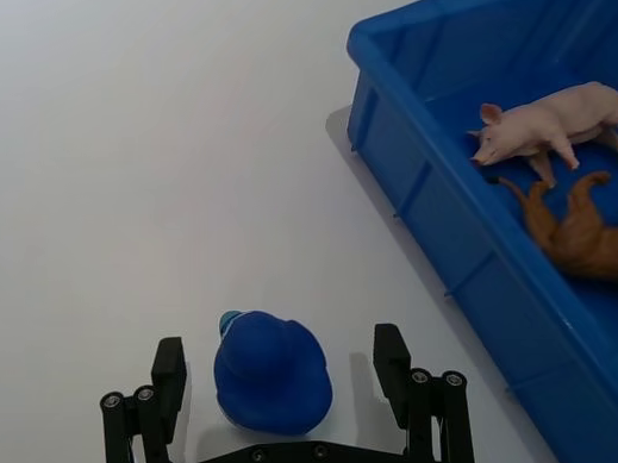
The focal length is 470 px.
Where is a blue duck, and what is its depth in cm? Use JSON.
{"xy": [272, 375], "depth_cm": 16.2}
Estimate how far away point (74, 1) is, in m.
0.323
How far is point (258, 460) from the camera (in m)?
0.125
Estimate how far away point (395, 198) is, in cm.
24.0
